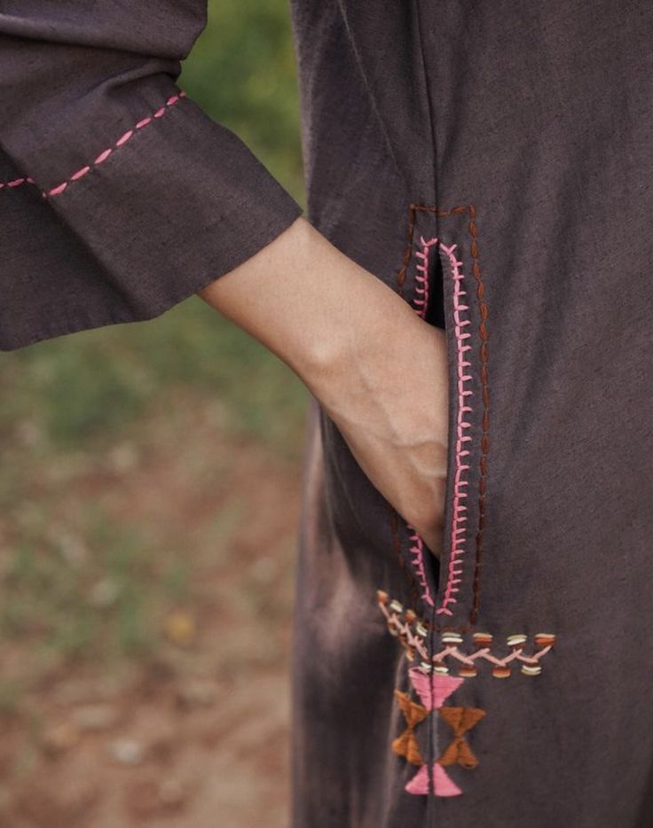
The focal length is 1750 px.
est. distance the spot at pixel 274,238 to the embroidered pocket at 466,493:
0.139 metres
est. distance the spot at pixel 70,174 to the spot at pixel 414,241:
0.157 metres
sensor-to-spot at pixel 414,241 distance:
0.786 metres
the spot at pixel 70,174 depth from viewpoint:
0.742 metres
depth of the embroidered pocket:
0.761 metres
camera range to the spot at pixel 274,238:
0.761 metres
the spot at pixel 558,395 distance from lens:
0.763 metres
